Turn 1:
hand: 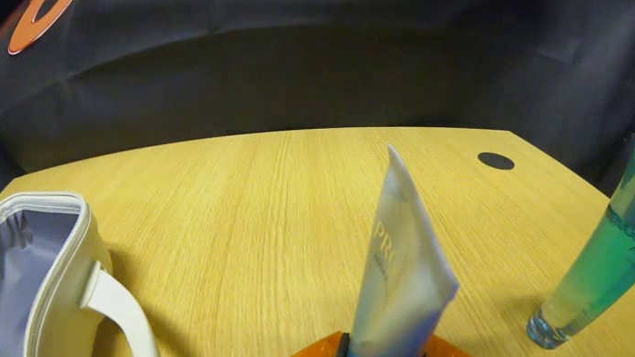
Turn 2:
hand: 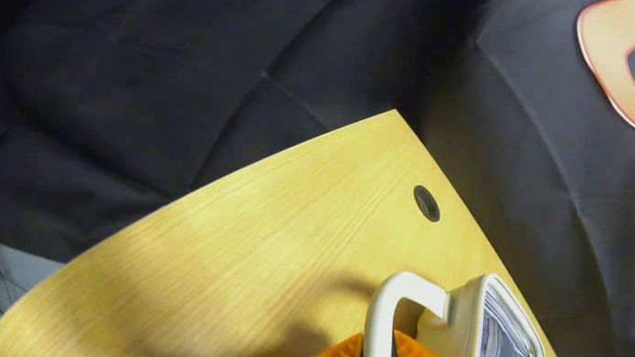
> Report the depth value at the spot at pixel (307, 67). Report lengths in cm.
44.2
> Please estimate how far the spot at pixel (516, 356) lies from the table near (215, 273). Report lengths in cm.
27.2
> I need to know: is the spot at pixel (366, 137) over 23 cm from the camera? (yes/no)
Yes.
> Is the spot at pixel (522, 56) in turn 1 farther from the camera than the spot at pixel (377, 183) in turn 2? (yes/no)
Yes.
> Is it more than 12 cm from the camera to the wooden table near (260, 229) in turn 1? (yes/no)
Yes.
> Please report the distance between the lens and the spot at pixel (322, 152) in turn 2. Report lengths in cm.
23.2
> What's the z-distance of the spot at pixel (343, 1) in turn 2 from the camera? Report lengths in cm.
36.0
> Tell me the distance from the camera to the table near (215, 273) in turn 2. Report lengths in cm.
11.9
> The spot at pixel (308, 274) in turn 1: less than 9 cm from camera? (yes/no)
No.
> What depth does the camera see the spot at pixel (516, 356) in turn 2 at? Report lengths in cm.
17.1
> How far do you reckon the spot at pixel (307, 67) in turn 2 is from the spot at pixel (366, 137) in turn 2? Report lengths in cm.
22.1
